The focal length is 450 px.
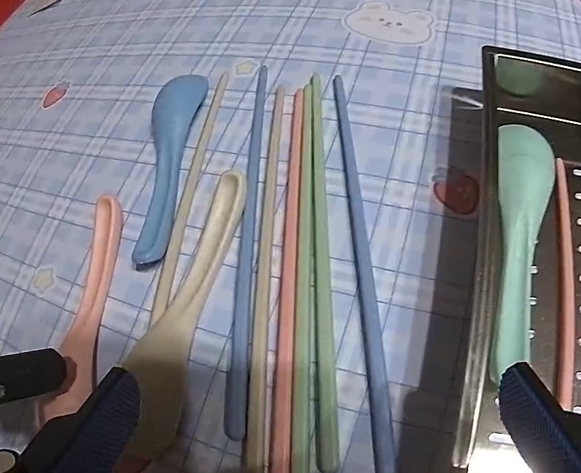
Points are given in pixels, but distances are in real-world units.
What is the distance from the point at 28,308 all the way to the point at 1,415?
0.07 metres

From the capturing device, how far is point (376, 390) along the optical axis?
0.17m

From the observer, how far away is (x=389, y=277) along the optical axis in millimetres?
202

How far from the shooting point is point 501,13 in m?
0.28

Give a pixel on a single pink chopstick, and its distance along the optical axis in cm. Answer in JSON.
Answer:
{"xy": [566, 266], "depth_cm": 18.3}

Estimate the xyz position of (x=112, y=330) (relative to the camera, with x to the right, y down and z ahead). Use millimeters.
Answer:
(-93, 49, 216)

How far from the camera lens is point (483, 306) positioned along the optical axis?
14.7cm

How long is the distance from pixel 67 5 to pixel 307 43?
0.33 metres

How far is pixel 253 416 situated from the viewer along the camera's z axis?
7.11 inches

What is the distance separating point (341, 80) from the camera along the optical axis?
26.9cm

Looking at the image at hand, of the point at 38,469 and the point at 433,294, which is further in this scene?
the point at 433,294

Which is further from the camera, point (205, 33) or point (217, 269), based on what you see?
point (205, 33)

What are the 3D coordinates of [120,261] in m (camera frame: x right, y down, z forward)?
(-0.095, 0.014, 0.235)

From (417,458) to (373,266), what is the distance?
90 mm

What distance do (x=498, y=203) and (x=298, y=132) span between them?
124 mm

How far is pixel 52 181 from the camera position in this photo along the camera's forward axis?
27.8 cm

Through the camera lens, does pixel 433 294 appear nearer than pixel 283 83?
Yes

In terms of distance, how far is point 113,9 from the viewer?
0.38 m
